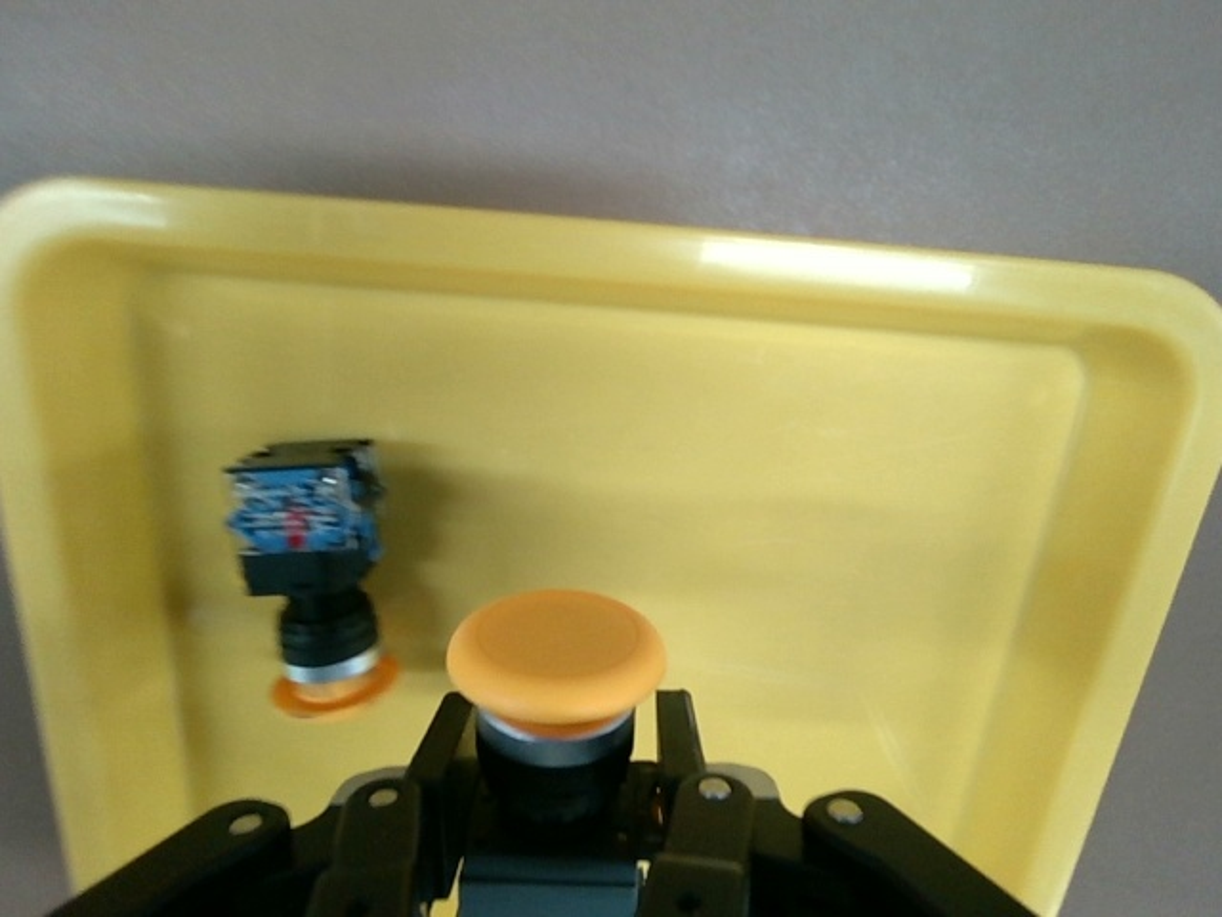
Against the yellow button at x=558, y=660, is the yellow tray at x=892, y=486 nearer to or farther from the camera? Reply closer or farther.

Farther

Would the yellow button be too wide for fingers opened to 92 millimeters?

No

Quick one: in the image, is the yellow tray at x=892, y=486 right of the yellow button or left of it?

Right

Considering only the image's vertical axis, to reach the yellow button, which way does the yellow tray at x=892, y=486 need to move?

Down

